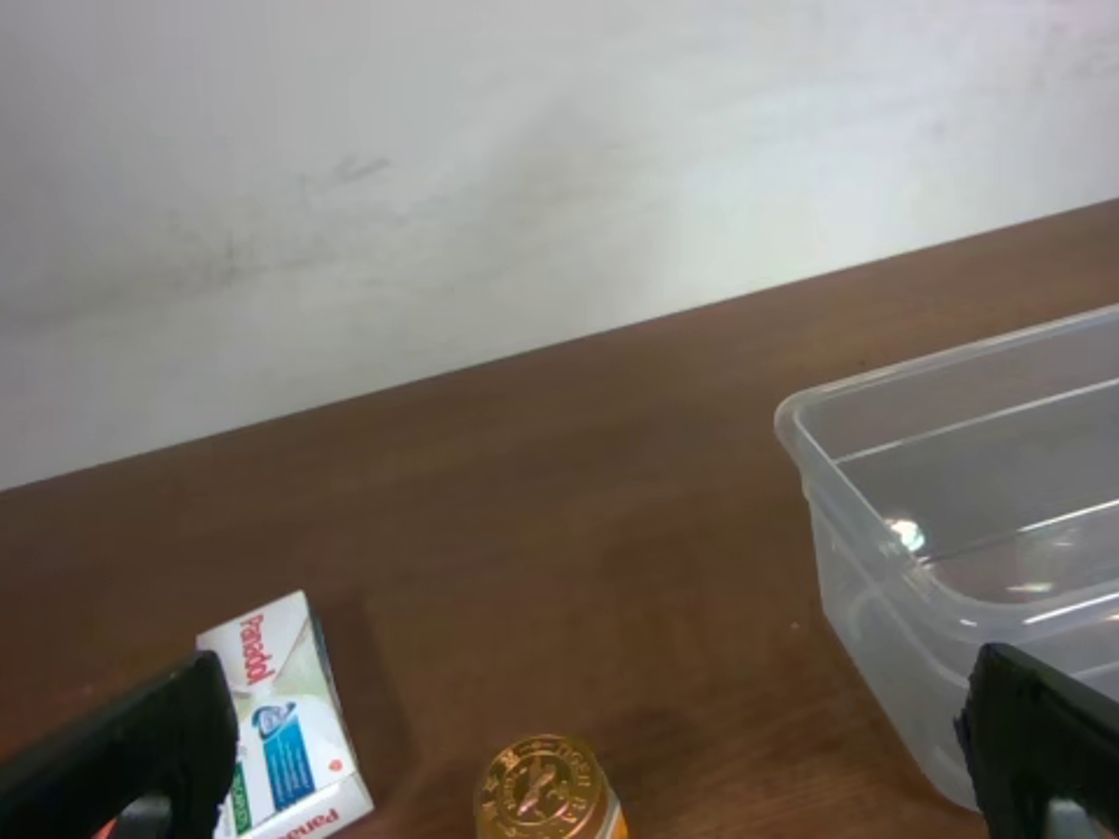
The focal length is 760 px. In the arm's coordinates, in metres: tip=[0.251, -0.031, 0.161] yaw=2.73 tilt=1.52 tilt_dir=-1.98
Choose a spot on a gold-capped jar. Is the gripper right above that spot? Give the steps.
Gold-capped jar: at (544, 795)
Where the gripper would land: below the picture
Error right in the picture ≈ -0.041 m
Error up in the picture ≈ 0.072 m
Picture right, in the arm's axes = (cos(yaw), sin(yaw)) = (cos(2.73), sin(2.73)) = (-0.916, 0.400)
Picture up, in the arm's axes = (-sin(yaw), cos(yaw)) = (-0.400, -0.916)
Move = error right × picture right + error up × picture up = -0.041 × (-0.916, 0.400) + 0.072 × (-0.400, -0.916) = (0.009, -0.082) m
Target = tip + move = (0.251, -0.031) + (0.009, -0.082) = (0.260, -0.113) m
Length of the move = √(0.009² + (-0.082)²) = 0.082 m
Lined up (within 0.02 m)? 0.082 ≥ 0.02, so no
